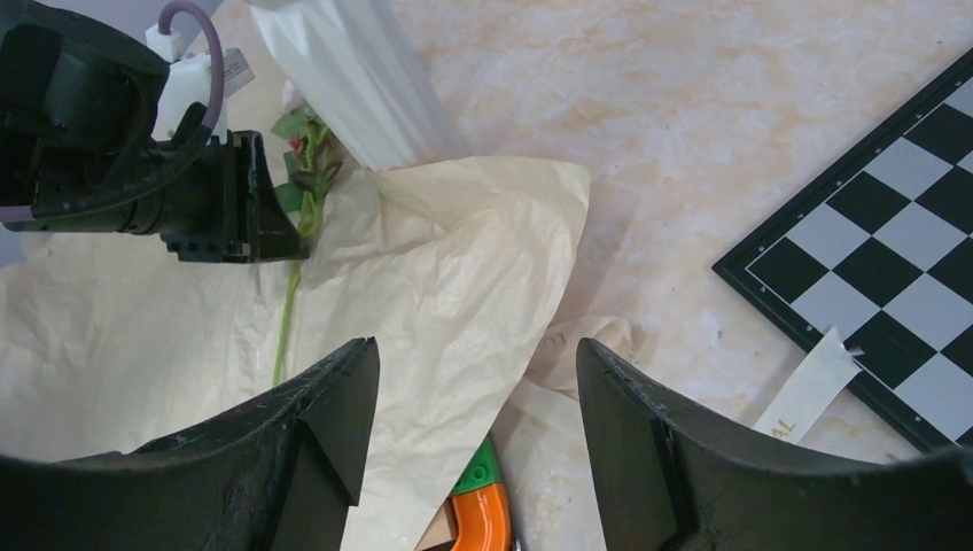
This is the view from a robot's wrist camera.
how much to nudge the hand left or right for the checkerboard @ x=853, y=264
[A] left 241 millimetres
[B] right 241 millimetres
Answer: [B] right 241 millimetres
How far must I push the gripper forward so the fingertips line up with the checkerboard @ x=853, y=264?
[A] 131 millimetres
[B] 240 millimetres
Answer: [A] 131 millimetres
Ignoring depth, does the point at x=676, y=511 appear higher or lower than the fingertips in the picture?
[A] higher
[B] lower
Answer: [B] lower
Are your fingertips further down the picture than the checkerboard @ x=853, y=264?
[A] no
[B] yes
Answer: [B] yes
